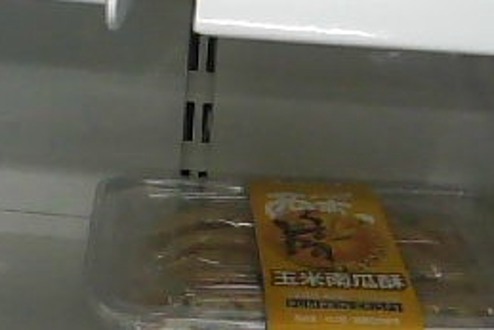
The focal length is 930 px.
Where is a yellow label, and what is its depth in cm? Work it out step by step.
Position in the image: (319, 311)
Edges: (266, 316), (420, 306)
Span in pixels = √((420 - 266)² + (316 - 306)²) = 154 px
Actual span ≈ 7.4 cm
Depth = focal length · actual span / span in pixels = 930 · 7.4 / 154 = 44.7 cm
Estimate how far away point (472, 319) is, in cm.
44.6
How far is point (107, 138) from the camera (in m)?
0.63
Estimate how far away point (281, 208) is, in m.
0.53
